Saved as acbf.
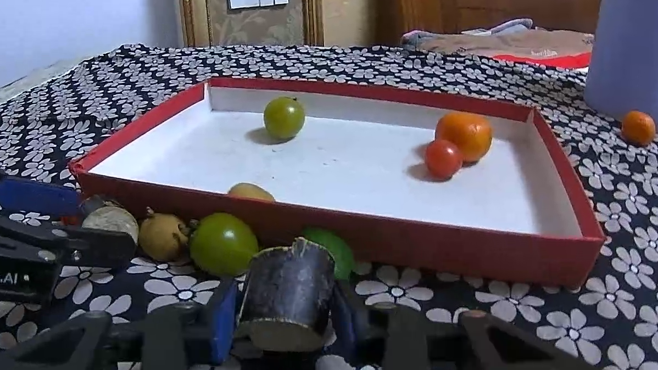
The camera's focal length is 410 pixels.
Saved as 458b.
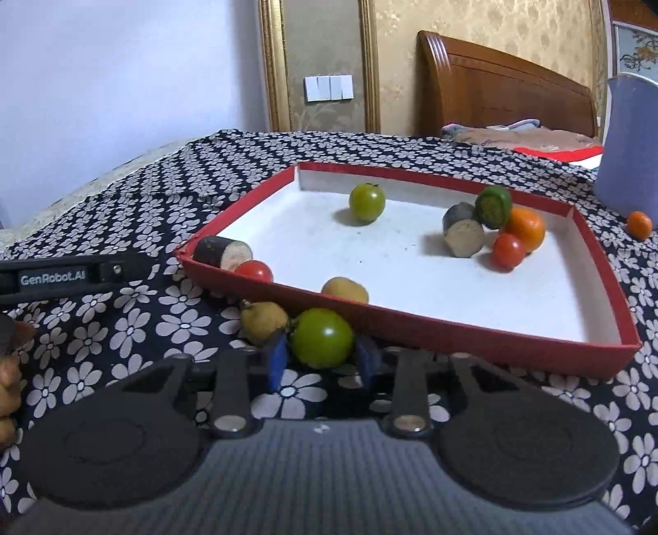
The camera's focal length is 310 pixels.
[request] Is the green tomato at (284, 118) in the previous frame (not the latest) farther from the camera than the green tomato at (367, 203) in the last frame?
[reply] yes
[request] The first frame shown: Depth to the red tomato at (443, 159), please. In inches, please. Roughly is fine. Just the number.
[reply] 10
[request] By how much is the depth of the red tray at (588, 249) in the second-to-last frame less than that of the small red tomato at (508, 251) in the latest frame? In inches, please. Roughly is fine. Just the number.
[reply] 2
